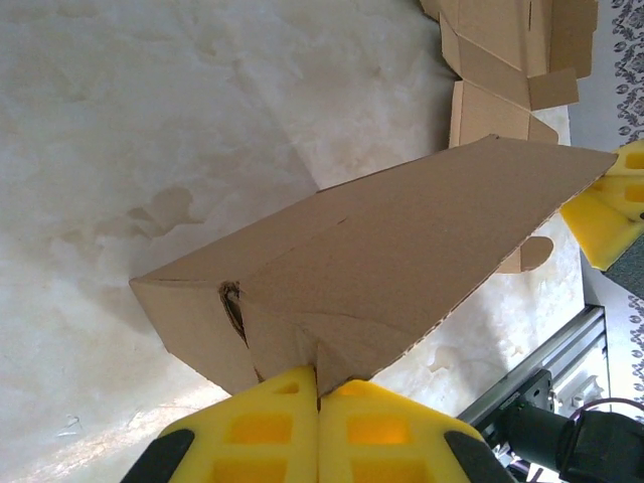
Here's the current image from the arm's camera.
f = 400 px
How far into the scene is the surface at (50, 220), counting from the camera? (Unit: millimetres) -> Roughly 208 millimetres from the viewpoint.
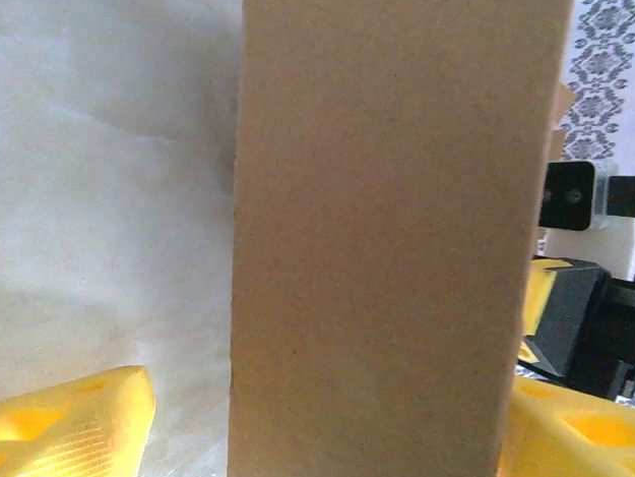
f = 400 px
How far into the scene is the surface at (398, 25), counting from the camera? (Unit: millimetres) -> Roughly 57 millimetres from the viewpoint.
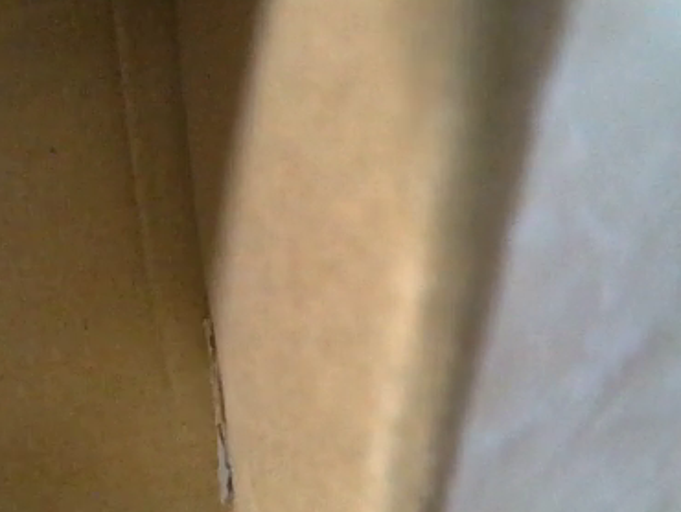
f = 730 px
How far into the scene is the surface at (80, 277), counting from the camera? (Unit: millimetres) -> Roughly 96 millimetres from the viewpoint.
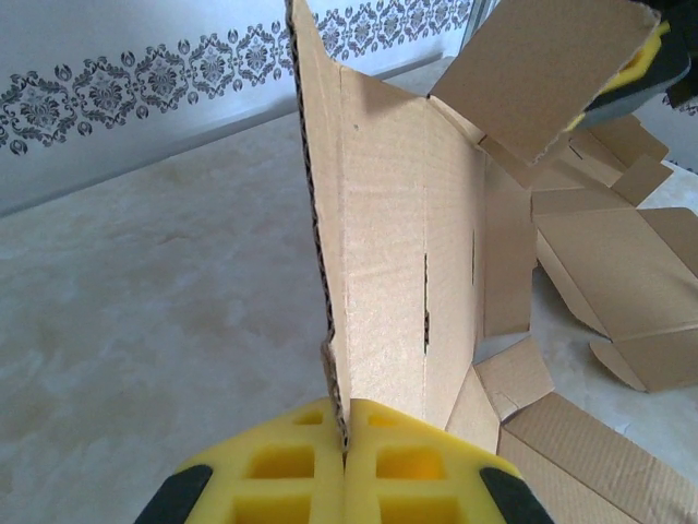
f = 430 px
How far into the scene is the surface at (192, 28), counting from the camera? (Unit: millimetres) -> Roughly 439 millimetres from the viewpoint.
